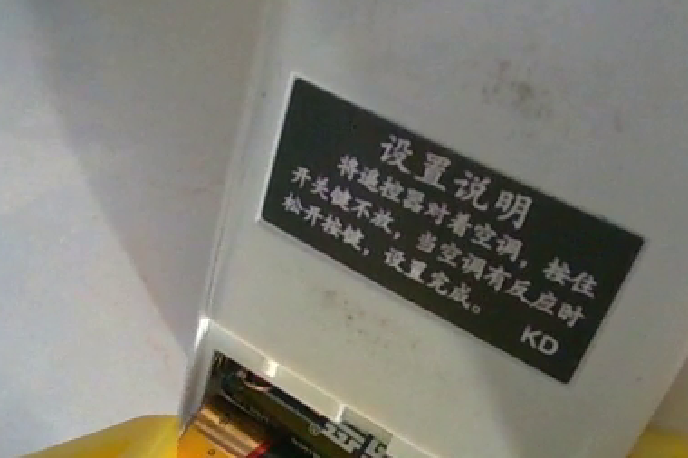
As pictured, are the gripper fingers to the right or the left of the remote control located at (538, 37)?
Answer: left
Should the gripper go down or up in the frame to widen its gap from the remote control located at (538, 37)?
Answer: down
